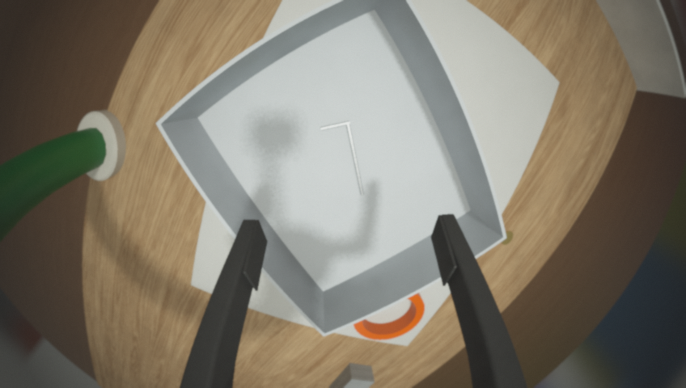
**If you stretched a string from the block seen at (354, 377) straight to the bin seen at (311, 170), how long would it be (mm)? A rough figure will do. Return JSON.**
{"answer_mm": 347}

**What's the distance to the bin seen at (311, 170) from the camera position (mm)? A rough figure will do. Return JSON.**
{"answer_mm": 274}

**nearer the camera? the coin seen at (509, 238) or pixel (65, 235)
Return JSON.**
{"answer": "coin seen at (509, 238)"}

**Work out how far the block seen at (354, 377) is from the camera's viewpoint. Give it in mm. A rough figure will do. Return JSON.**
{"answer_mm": 365}

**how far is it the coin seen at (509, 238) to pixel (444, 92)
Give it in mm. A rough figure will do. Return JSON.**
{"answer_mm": 253}

